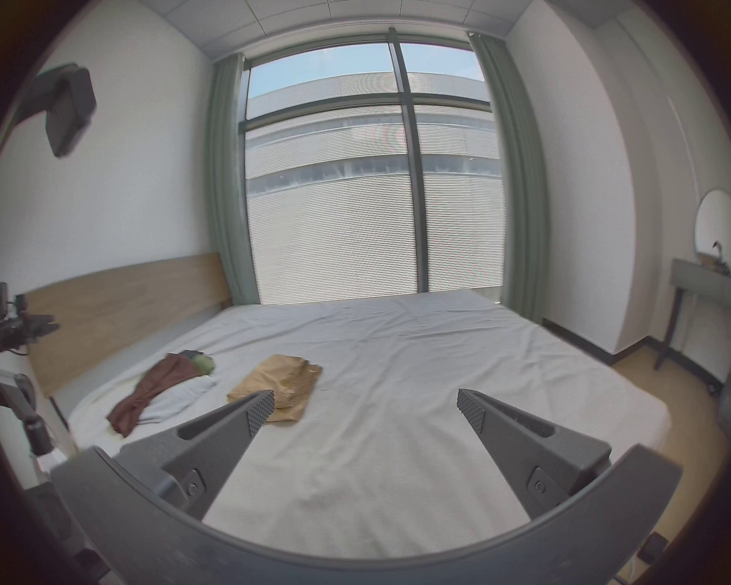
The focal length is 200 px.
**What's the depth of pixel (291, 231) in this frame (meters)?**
1.504m

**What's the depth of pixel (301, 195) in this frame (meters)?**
1.448m

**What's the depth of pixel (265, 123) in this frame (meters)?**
1.282m

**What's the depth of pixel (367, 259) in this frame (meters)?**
1.545m

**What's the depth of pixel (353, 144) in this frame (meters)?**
1.358m

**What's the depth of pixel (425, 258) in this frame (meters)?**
1.445m

